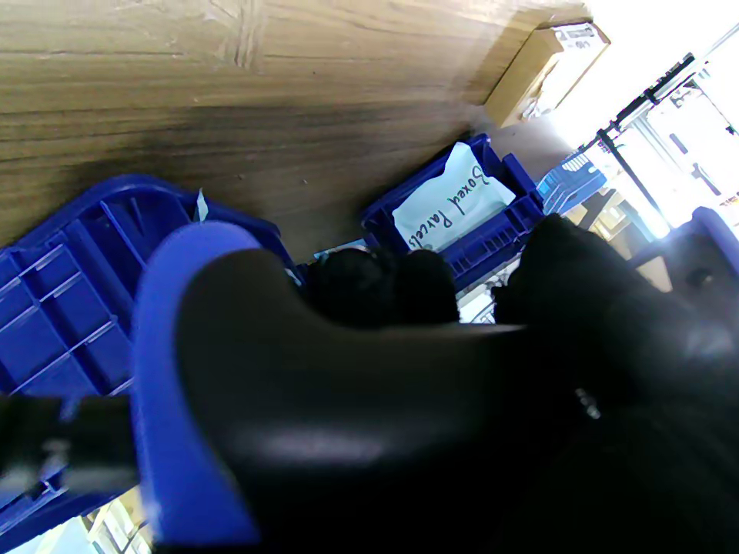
greater camera distance (the point at [132, 141], the point at [52, 265]):
point at [132, 141]
depth excess of the point at [309, 186] over the point at [370, 86] (centimetres):
8.2
more distant of the point at [228, 38] / the point at [304, 56]:
point at [304, 56]
the point at [309, 186] to the point at [304, 56] dist (centimetres):
15.7
the point at [252, 105] distance to camera (centimetres):
28.1
the point at [252, 105] ↔ the point at [52, 265] distance (centimetres):
14.6
distance from the point at [132, 141] to the point at [370, 86] (centimetres):
17.6
